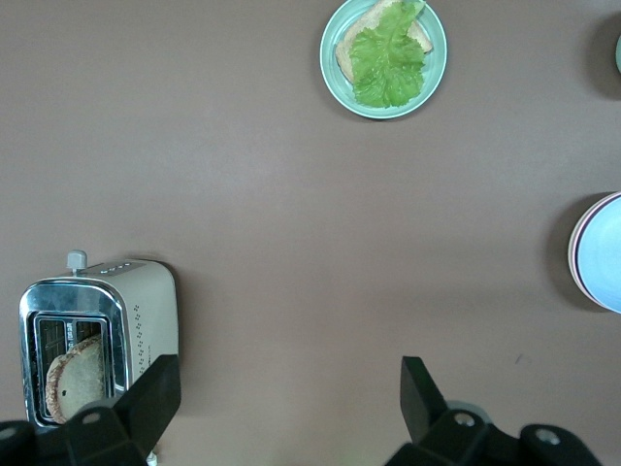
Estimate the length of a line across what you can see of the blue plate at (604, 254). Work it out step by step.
Physical span ≈ 15.3 cm
Opposite edges: (594, 204), (594, 302)
Apparent span = 302 - 204 = 98 px
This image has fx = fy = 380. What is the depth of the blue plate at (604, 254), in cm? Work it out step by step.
Distance = focal length · physical span / apparent span = 380 · 15.3 / 98 = 59.3 cm
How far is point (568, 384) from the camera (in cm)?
63.7
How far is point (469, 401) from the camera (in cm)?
65.0
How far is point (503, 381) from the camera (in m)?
0.643
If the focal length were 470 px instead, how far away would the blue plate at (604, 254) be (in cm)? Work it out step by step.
Distance = focal length · physical span / apparent span = 470 · 15.3 / 98 = 73.4 cm
